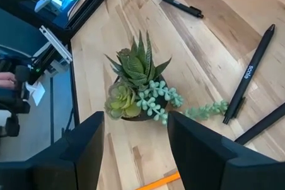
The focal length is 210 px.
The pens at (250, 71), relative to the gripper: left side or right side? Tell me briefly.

Right, as far as I can tell.

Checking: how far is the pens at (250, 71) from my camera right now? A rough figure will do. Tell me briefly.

About 26 cm from the camera.

